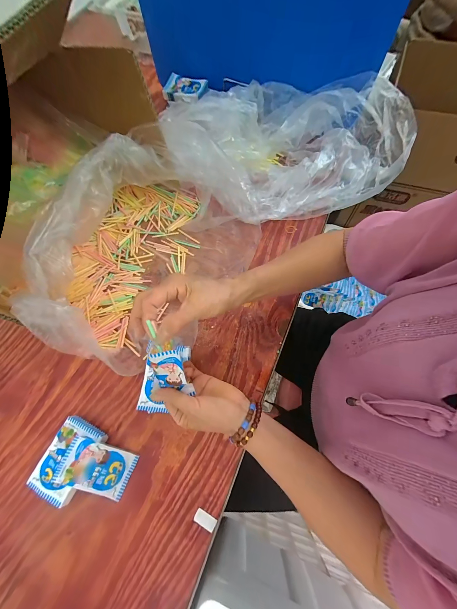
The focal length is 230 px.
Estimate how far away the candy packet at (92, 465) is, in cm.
36.3
